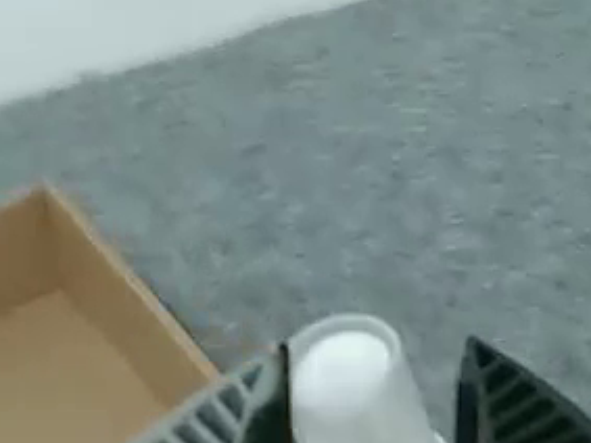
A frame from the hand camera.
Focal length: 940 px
Between the point at (x=339, y=412) and the point at (x=216, y=172), what's the distance in centimetres?
Answer: 34.2
For the point at (x=339, y=412) and the point at (x=583, y=182), which is farther from the camera?
Answer: point at (x=583, y=182)
How far from the camera would you say the point at (x=216, y=172) is in centimetres?
Answer: 45.7
Between the point at (x=389, y=176) and the point at (x=529, y=67), what's closest to the camera?
Answer: point at (x=389, y=176)
From where this photo was taken, how far away is the point at (x=566, y=287) in centimetres?
Answer: 39.7
I want to know how far the point at (x=566, y=287) is from the point at (x=583, y=182). Measure in centimetres.
Answer: 7.5
please estimate depth for the point at (x=230, y=391)
Measure in centimetres.
Answer: 11.8
